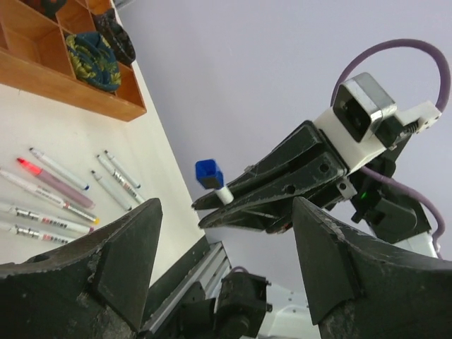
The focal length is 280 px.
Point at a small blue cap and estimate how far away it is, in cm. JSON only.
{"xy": [209, 176], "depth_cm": 16.3}
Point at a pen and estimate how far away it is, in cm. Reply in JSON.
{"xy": [41, 157], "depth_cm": 31.9}
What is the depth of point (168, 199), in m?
0.573
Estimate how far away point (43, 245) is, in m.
0.285
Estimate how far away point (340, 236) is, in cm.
9.1
